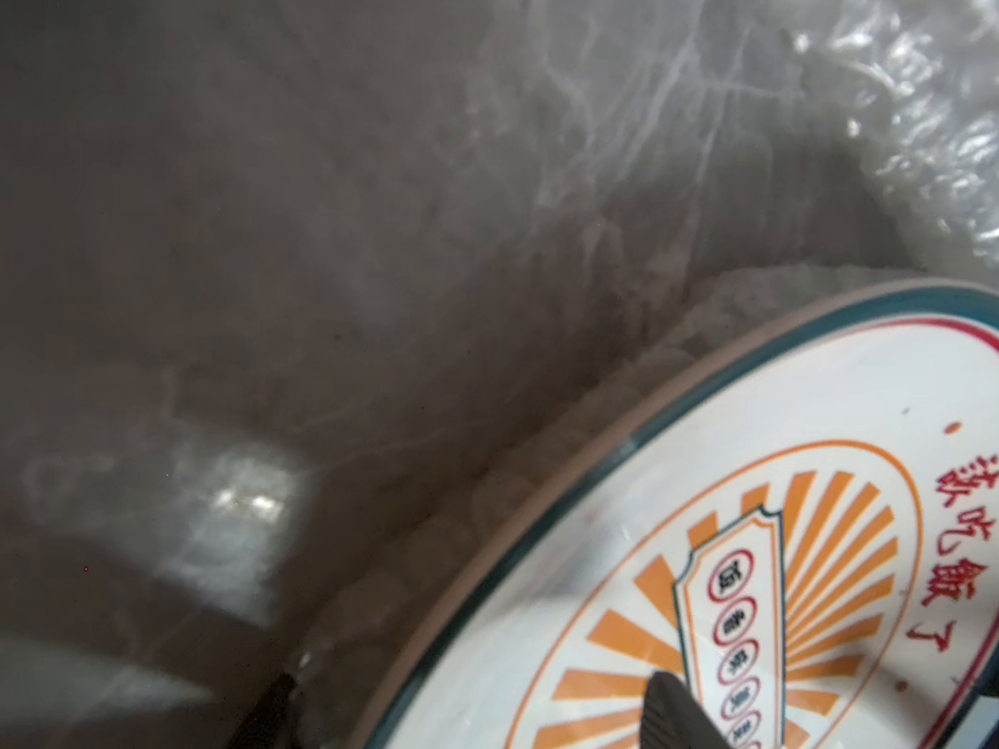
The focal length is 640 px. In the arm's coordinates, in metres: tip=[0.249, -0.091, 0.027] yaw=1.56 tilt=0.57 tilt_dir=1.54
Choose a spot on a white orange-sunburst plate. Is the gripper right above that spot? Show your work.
White orange-sunburst plate: at (828, 482)
Spot straight below the gripper: (482, 708)
Offset right in the image ≈ 0.073 m
Offset up in the image ≈ 0.013 m
Image right, in the arm's axes = (cos(yaw), sin(yaw)) = (cos(1.56), sin(1.56)) = (0.011, 1.000)
Image up, in the arm's axes = (-sin(yaw), cos(yaw)) = (-1.000, 0.011)
Move = offset right × image right + offset up × image up = 0.073 × (0.011, 1.000) + 0.013 × (-1.000, 0.011) = (-0.012, 0.073) m
Target = tip + move = (0.249, -0.091) + (-0.012, 0.073) = (0.237, -0.018) m
Distance to move = √((-0.012)² + 0.073²) = 0.074 m
Lined up (within 0.02 m)? 0.074 ≥ 0.02, so no
